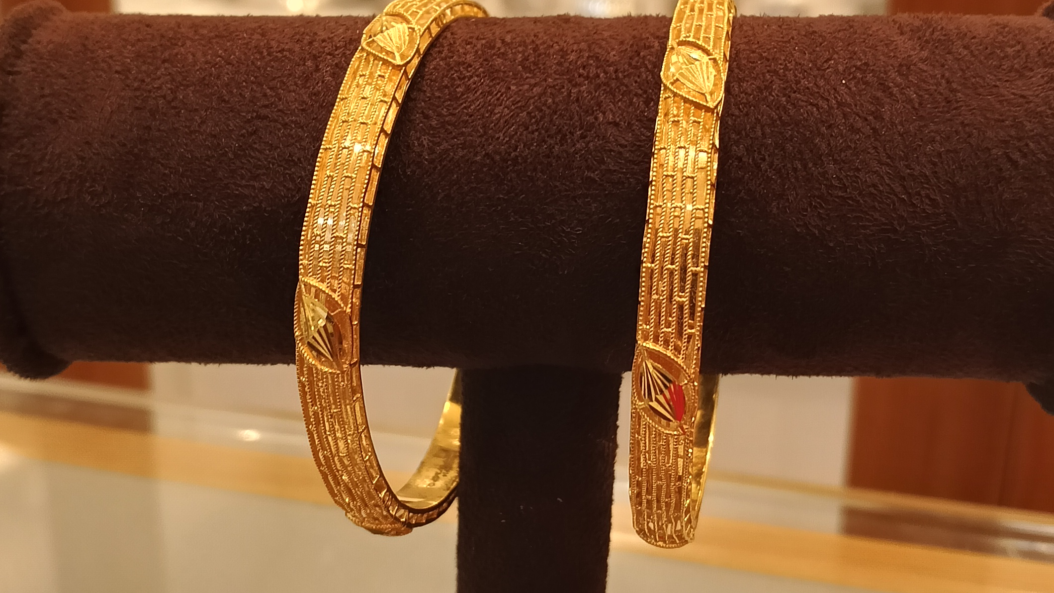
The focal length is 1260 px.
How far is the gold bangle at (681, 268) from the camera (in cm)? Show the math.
Edges: (692, 0), (667, 547)
Real span ≈ 6.8 cm
Span in pixels = √((692 - 667)² + (547 - 0)²) = 548 px
Distance from the camera = focal length · real span / span in pixels = 1260 · 6.8 / 548 = 15.6 cm
